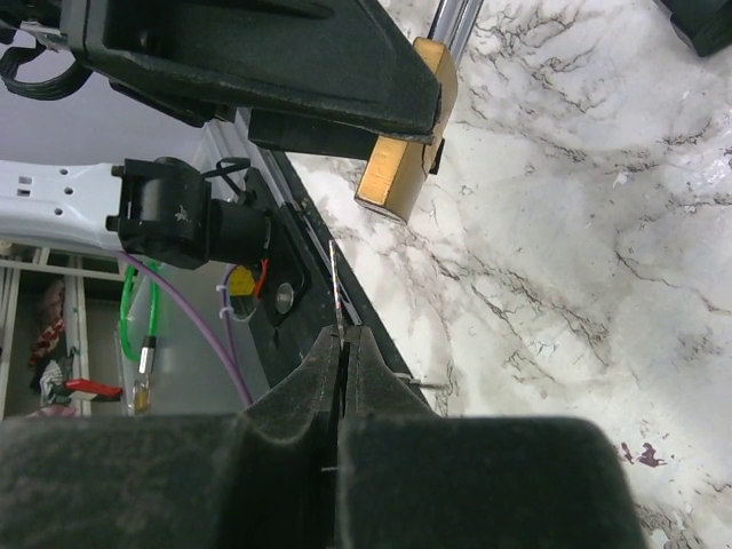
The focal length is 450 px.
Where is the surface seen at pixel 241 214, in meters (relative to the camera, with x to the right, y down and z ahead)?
(-0.127, -0.063, 0.445)

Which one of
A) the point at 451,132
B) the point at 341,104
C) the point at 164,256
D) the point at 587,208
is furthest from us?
the point at 164,256

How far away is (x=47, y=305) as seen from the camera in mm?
2483

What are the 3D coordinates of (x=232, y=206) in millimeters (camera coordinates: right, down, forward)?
(-135, -71, 443)

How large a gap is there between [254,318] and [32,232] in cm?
21.1

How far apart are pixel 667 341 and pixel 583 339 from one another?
3.7 cm

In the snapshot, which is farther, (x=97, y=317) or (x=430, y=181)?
(x=97, y=317)

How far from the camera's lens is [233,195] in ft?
1.793

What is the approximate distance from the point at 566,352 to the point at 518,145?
0.125m

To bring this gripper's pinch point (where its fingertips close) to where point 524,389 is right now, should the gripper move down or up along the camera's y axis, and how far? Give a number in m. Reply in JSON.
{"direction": "down", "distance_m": 0.042}

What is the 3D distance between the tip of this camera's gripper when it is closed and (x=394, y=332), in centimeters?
18.2

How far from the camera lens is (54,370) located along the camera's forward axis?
81.99 inches

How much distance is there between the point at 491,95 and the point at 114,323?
2.734 m

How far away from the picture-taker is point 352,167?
0.391 metres

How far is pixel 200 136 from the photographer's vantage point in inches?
26.89

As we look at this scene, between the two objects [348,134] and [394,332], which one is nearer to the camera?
[348,134]

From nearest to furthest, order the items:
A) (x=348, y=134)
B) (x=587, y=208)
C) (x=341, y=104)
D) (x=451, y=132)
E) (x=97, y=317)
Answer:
(x=341, y=104)
(x=348, y=134)
(x=587, y=208)
(x=451, y=132)
(x=97, y=317)

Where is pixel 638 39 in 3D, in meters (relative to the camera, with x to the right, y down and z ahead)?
(0.136, -0.121, 0.224)

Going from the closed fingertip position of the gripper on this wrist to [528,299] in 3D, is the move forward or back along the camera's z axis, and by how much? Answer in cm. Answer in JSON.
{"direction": "forward", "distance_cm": 10.3}

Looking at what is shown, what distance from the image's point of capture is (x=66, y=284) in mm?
2466

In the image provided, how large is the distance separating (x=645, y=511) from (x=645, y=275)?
0.347ft

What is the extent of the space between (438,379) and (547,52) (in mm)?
211

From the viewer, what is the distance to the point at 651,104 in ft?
0.710

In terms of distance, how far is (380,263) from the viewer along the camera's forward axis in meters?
0.350

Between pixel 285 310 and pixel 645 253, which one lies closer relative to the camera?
pixel 645 253

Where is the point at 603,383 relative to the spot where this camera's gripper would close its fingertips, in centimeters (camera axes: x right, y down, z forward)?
(12.0, 3.2, 6.8)

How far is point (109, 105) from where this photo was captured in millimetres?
595
